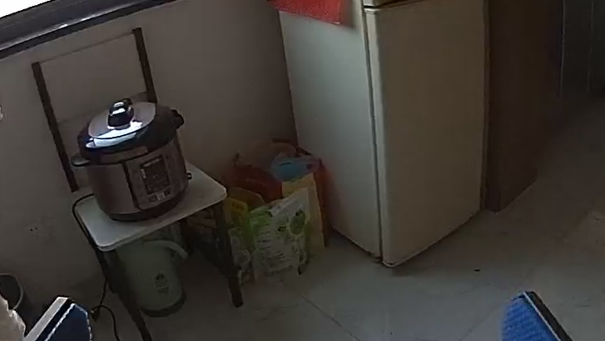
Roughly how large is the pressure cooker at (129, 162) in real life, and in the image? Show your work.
Real size ≈ 32.2 cm
Endpoints: (125, 99), (134, 220)
Size in pixels = √((134 - 125)² + (220 - 99)²) = 121 px
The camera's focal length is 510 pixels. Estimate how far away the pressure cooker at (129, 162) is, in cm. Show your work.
Depth = focal length × real size / size in pixels = 510 × 32.2 / 121 = 135.7 cm
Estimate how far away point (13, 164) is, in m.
1.422
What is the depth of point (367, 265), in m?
1.702
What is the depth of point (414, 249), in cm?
167.1
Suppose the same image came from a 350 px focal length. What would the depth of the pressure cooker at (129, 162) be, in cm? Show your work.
Depth = focal length × real size / size in pixels = 350 × 32.2 / 121 = 93.1 cm
